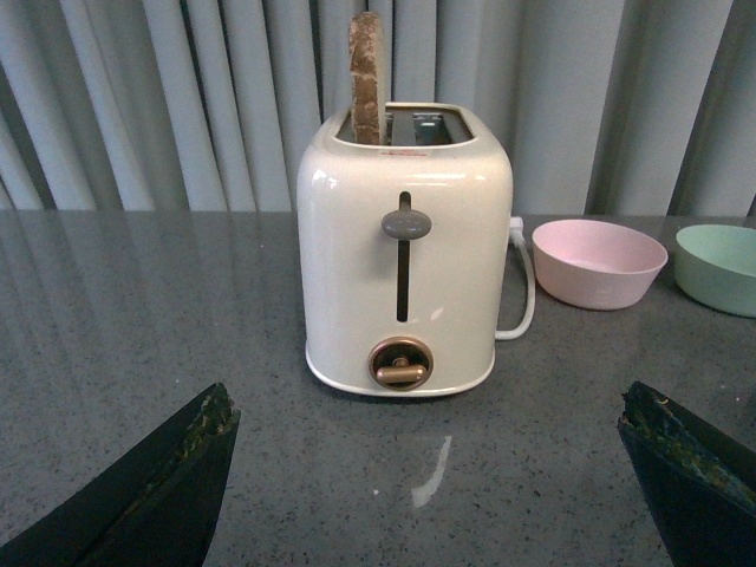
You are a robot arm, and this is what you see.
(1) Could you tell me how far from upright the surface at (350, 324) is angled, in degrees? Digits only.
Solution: 1
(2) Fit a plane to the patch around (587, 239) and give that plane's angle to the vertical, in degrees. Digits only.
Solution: 18
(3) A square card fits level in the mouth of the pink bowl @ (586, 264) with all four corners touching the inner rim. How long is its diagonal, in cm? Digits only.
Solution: 10.9
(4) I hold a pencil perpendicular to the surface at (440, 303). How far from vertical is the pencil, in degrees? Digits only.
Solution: 88
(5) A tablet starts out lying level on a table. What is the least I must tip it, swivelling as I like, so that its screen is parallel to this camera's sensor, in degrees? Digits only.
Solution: 61
